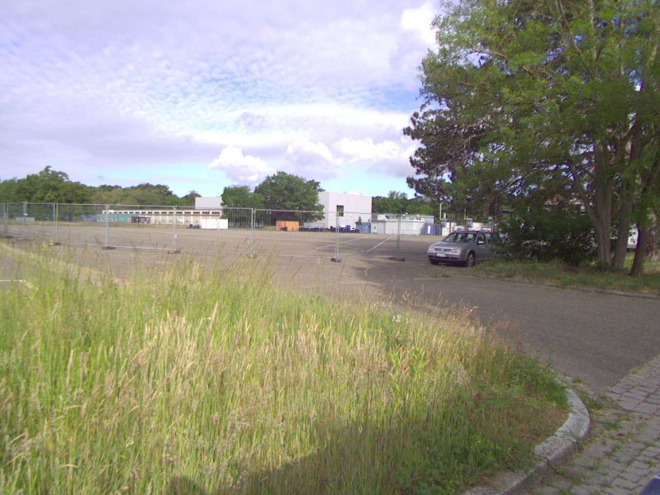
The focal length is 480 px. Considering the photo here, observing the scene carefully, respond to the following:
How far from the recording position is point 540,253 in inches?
742

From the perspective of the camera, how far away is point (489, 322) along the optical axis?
811cm

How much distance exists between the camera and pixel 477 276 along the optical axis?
643 inches

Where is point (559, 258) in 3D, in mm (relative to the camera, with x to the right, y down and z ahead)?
(7725, 342, 17237)

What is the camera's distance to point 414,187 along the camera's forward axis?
24.6 meters

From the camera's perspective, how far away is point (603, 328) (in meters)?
8.07

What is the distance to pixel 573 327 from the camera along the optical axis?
26.6 ft

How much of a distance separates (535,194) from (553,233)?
3.64 metres

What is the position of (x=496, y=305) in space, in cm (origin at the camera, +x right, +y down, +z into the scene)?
(318, 107, 969)

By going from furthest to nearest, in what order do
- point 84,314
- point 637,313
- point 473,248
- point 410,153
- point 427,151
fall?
point 410,153
point 427,151
point 473,248
point 637,313
point 84,314

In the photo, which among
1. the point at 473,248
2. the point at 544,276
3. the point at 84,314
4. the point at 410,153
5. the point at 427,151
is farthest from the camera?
the point at 410,153

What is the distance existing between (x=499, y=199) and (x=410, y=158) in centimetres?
591

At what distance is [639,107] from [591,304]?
5.46 m

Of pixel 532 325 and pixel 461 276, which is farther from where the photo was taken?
pixel 461 276

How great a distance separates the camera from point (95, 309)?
480 centimetres

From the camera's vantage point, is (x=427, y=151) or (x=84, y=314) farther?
(x=427, y=151)

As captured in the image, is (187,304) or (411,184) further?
(411,184)

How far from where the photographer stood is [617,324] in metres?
8.45

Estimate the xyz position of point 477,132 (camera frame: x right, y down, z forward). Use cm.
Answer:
(700, -529, 2383)

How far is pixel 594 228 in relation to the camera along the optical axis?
18.5 m

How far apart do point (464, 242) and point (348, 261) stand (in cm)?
467

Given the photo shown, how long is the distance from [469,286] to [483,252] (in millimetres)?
8152

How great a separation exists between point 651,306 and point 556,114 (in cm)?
548
